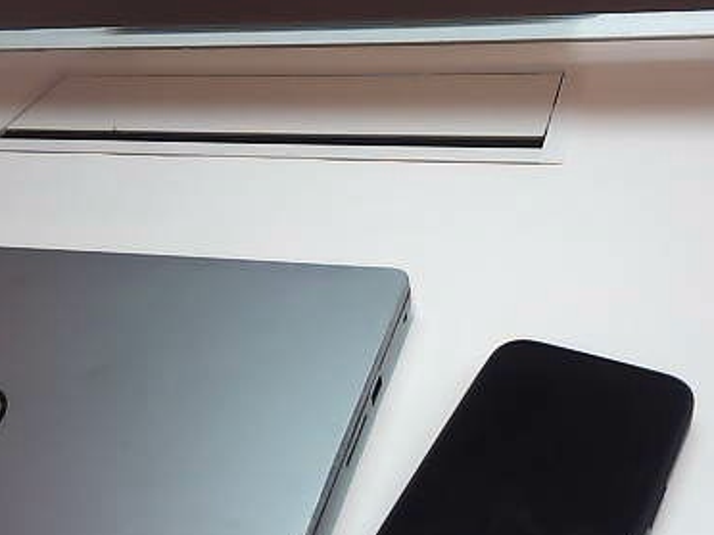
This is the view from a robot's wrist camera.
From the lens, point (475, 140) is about 511 mm away.
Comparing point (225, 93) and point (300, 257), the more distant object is point (225, 93).
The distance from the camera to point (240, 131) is 569 mm.
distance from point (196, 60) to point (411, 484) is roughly 457 mm
